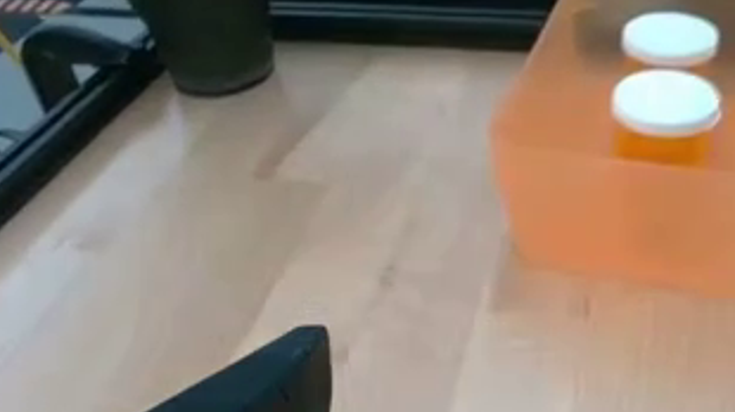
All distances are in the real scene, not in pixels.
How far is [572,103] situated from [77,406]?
0.838 feet

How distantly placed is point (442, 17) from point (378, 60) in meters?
0.05

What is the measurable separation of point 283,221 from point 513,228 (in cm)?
12.1

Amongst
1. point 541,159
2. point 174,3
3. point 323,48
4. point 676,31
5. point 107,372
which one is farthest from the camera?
point 323,48

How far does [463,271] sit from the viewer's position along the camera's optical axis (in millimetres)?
341

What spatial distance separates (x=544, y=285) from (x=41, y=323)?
219 millimetres

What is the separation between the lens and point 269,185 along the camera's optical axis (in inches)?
16.32

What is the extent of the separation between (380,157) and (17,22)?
2.72 meters

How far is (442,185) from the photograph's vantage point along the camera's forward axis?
393 millimetres

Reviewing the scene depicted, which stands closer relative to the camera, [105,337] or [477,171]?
[105,337]

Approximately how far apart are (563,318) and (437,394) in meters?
0.06

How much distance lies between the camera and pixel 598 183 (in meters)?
0.29

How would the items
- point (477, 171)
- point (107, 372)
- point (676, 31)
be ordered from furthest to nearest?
point (477, 171)
point (676, 31)
point (107, 372)

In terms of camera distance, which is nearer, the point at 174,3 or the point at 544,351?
the point at 544,351

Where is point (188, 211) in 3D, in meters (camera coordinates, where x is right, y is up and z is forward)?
(-0.088, -0.003, 0.407)

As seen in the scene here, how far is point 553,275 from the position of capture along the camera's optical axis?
330 mm

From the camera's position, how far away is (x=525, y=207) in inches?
12.35

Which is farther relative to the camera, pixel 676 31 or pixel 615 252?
pixel 676 31

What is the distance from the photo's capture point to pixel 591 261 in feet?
1.04

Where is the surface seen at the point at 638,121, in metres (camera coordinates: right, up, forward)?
(0.111, 0.035, 0.302)

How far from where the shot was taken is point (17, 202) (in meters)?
0.43

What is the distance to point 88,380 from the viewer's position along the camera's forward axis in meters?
0.33

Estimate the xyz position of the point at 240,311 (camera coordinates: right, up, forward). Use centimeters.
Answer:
(-5.3, -4.6, 34.5)
